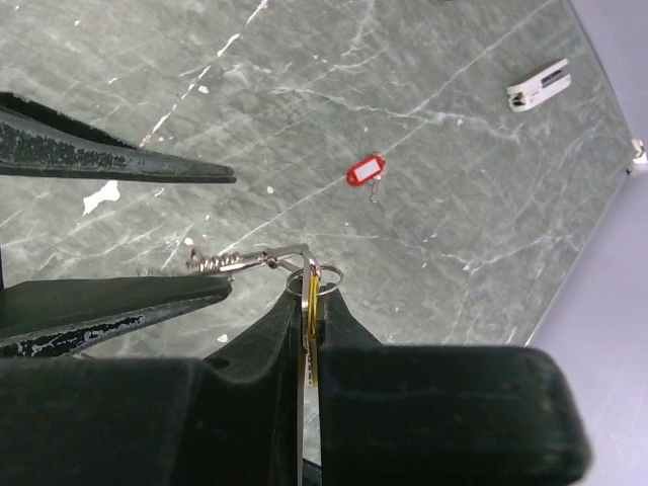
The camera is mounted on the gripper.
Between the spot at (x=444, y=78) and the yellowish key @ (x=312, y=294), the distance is 44.7 cm.
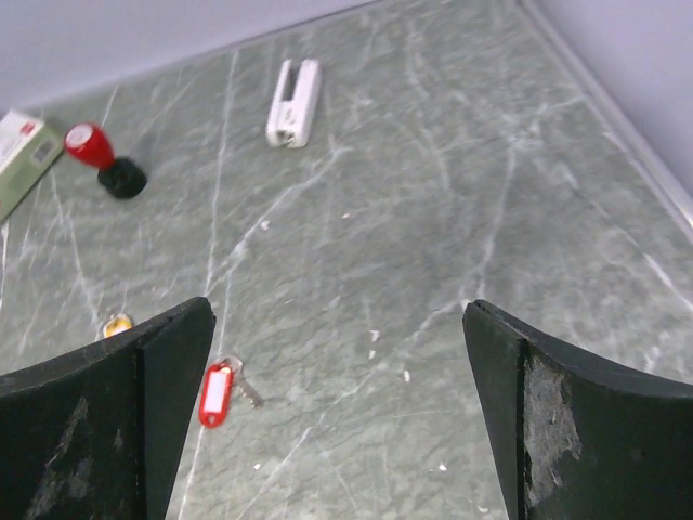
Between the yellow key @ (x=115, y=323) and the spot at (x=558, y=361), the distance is 38.4 cm.
